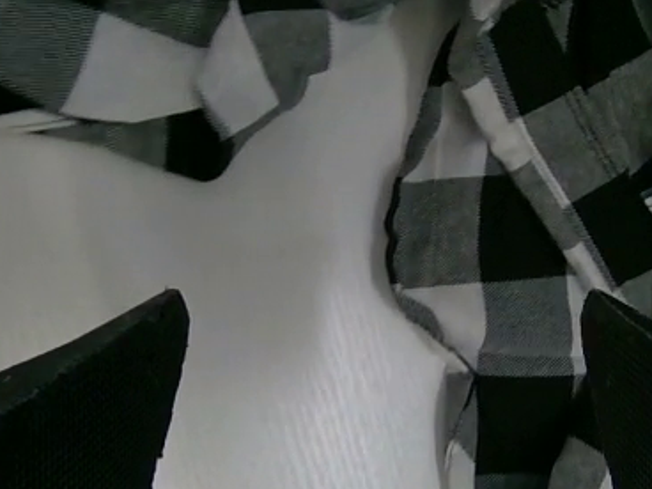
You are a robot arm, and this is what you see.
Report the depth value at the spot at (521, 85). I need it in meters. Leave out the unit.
0.245
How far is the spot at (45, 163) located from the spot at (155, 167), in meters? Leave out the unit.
0.034
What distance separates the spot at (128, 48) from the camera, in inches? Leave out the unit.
9.1
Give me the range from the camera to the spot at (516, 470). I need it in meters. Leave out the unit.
0.265
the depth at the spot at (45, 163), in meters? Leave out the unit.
0.232
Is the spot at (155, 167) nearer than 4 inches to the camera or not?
No
